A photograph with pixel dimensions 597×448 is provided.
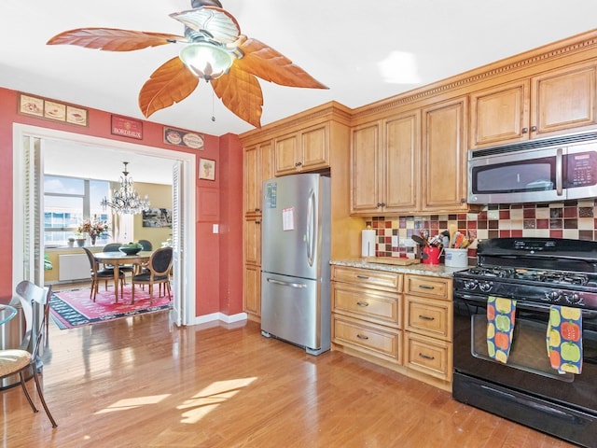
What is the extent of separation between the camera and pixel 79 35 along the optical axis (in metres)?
1.24

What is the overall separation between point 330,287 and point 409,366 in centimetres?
94

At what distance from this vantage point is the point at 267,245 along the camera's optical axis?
343 cm

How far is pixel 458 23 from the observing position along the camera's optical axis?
5.95ft

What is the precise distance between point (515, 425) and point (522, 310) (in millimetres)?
694

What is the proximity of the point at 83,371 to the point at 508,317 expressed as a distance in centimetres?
315

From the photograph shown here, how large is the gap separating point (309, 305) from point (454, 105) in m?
2.08

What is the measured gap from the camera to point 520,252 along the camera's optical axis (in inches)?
91.2

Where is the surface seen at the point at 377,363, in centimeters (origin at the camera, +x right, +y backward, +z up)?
(67, -274, -119)

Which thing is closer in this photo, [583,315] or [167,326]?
[583,315]

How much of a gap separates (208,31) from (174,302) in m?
3.35

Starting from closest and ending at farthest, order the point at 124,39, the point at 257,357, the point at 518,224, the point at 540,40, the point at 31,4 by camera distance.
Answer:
the point at 124,39, the point at 31,4, the point at 540,40, the point at 518,224, the point at 257,357

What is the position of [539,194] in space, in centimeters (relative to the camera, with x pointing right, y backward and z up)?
(159, -212, 19)

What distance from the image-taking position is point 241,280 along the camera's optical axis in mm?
4086

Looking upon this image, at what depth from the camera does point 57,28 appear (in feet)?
6.08

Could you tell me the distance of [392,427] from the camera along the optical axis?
191cm

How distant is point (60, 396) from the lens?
223cm

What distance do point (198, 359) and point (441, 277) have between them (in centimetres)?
214

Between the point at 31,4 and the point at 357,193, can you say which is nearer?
the point at 31,4

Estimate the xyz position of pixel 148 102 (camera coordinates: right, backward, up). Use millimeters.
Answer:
(-759, -1634, 617)

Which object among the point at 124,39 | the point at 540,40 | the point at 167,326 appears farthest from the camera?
the point at 167,326

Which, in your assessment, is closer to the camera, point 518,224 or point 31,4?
point 31,4

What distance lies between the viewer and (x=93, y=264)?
523cm
